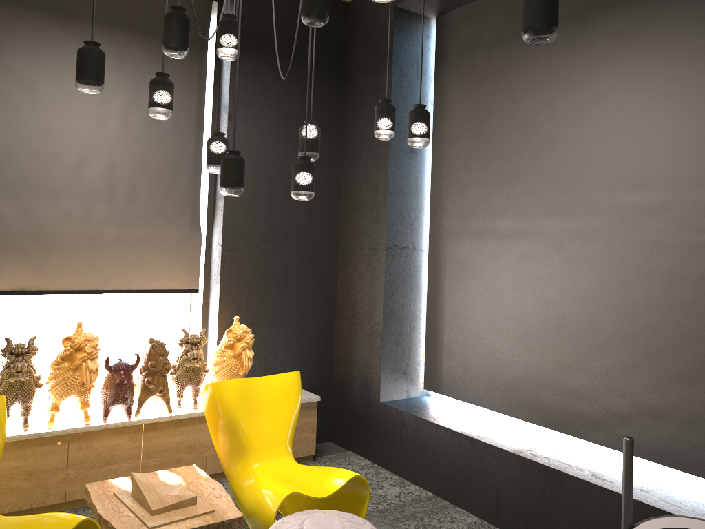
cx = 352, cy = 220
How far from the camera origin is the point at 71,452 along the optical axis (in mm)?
3803

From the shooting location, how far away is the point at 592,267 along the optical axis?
12.6ft

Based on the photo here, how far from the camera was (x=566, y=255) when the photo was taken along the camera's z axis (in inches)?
157

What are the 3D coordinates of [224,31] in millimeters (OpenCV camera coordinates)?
(-668, -983, 3169)

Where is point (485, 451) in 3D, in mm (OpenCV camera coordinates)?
(856, 1484, 3911)

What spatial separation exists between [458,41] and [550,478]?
3285 mm

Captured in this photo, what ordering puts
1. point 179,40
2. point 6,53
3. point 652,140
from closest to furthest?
1. point 179,40
2. point 652,140
3. point 6,53

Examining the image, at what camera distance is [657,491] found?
10.5 ft

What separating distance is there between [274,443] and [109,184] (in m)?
2.25

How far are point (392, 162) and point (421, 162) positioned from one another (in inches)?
12.2

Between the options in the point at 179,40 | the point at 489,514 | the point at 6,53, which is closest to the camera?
the point at 179,40

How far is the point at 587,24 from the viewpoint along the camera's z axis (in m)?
3.97

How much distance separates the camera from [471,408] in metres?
4.74

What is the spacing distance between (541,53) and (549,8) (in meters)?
2.32

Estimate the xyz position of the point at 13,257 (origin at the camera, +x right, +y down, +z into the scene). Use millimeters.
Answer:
(-2313, 252, 4155)

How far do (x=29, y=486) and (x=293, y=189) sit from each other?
2455mm

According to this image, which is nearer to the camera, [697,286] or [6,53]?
[697,286]

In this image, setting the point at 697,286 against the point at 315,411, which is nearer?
the point at 697,286

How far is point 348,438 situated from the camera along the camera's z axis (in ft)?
16.9

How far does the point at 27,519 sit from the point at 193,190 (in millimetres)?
2652

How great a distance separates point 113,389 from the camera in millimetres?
3897

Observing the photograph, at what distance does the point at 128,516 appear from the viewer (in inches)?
122

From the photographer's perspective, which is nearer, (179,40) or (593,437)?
(179,40)
